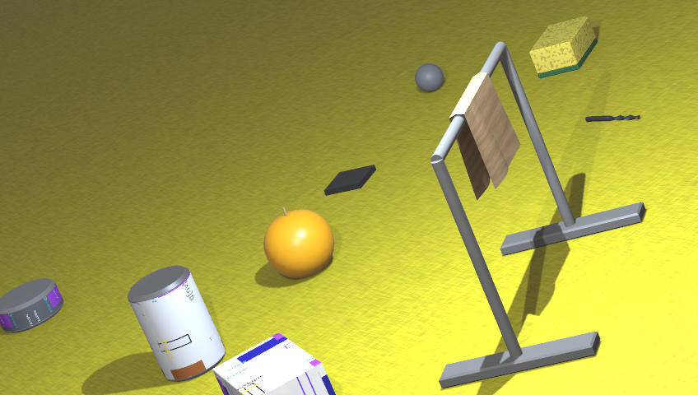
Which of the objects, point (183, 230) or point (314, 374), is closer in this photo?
point (314, 374)

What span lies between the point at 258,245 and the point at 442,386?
62.8 cm

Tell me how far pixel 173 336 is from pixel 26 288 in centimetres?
47.4

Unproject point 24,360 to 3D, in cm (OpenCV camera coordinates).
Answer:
(-39.6, 19.8, 263.1)

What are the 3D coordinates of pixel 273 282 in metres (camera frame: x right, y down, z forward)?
(-0.089, 0.100, 2.541)

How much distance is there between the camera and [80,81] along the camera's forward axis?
381.6 cm

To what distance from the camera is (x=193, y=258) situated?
2728 millimetres

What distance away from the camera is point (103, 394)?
242.9cm

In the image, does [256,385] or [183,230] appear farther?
[183,230]

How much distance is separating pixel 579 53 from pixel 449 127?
0.801 m

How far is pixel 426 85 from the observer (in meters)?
2.951

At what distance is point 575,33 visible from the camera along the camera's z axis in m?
2.828

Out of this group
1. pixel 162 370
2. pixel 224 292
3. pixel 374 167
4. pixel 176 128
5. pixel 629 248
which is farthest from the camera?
pixel 176 128

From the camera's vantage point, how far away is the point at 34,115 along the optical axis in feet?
12.217

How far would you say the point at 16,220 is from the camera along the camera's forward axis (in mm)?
3188

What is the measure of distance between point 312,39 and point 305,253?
1.045m

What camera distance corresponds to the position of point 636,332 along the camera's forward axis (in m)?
2.047
